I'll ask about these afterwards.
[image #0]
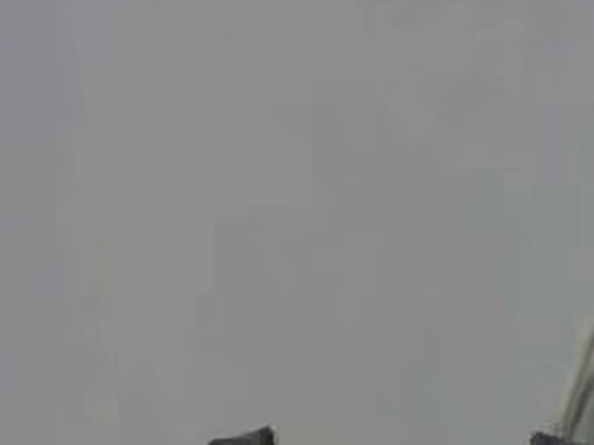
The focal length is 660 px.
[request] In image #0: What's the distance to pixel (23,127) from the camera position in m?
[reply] 0.691 meters
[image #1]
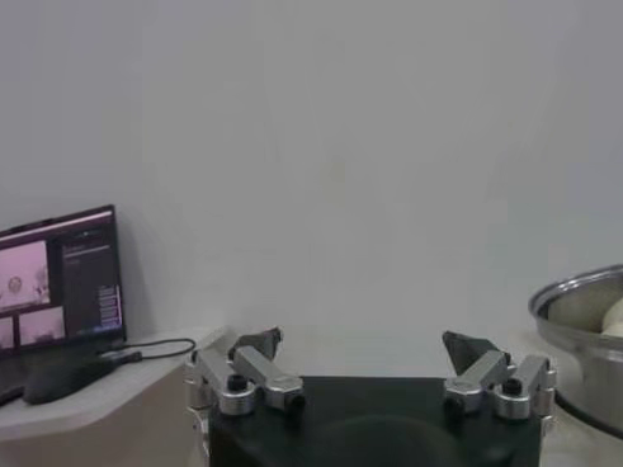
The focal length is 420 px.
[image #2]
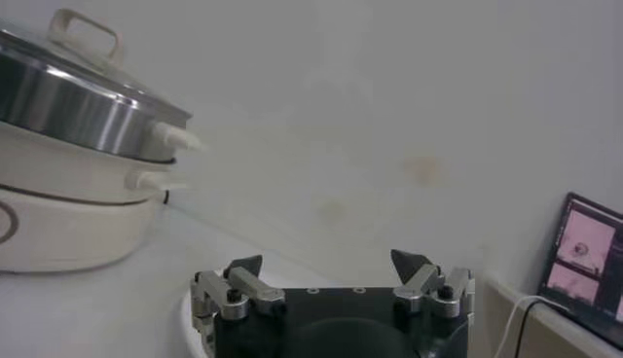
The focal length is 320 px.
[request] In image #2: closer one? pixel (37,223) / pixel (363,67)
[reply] pixel (37,223)
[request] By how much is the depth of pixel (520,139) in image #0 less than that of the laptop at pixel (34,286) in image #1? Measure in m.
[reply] 0.205 meters
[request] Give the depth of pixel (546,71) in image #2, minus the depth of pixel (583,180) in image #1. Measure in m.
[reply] 0.117 meters
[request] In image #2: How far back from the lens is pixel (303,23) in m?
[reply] 0.741 meters
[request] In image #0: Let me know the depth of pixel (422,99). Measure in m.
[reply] 0.644 meters
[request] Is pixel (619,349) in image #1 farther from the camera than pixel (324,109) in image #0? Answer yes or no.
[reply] no
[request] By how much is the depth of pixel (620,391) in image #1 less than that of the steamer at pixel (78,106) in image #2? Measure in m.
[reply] 0.044 meters
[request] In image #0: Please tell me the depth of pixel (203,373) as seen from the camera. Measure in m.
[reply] 0.639 meters
